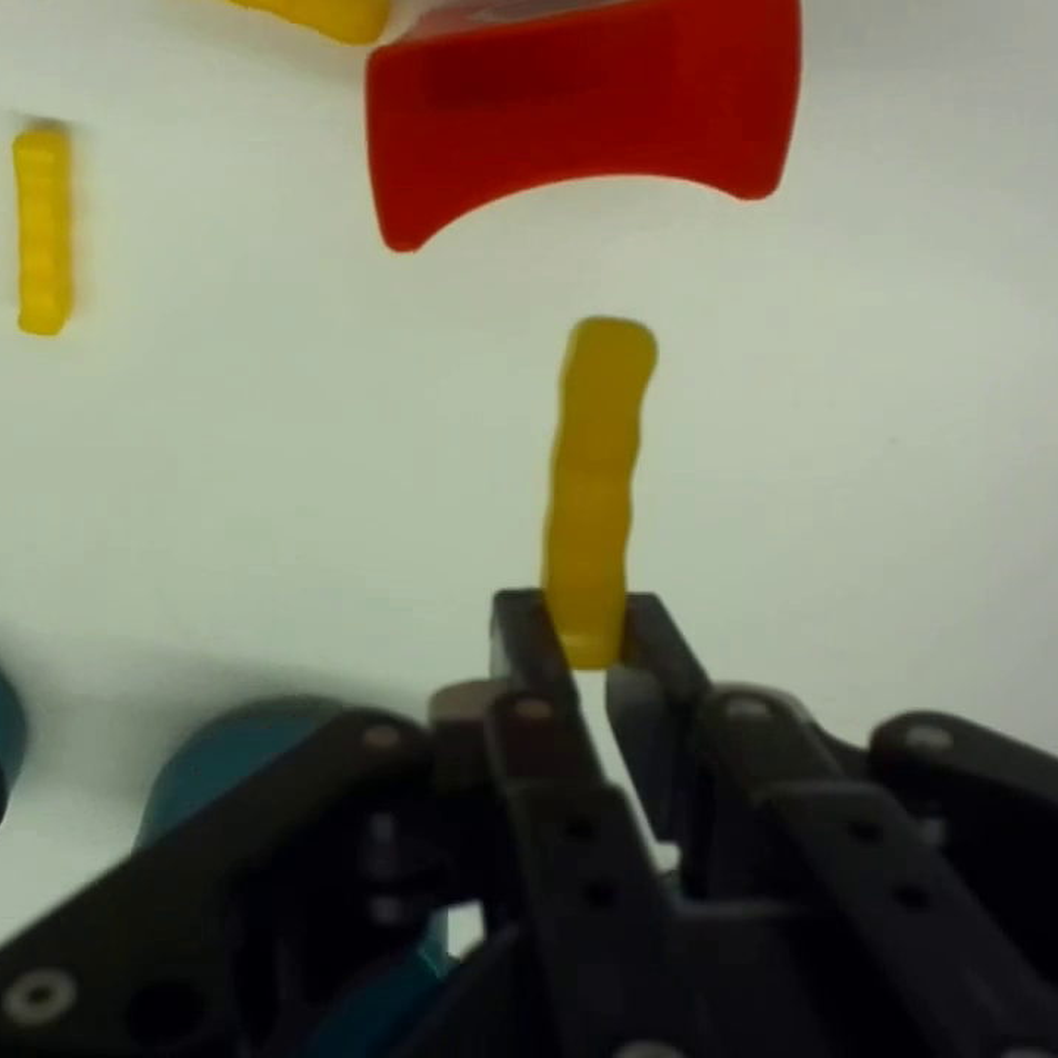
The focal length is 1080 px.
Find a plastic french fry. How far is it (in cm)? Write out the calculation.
Pixel: (598, 472)
Endpoints: (549, 488), (631, 498)
Apparent size = sqrt((631 - 549)^2 + (498 - 488)^2) = 83 px
True size: about 1.2 cm
Distance = focal length * true size / apparent size = 1080 * 1.2 / 83 = 15.6 cm
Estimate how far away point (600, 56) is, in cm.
19.3
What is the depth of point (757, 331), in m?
0.29
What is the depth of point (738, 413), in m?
0.30
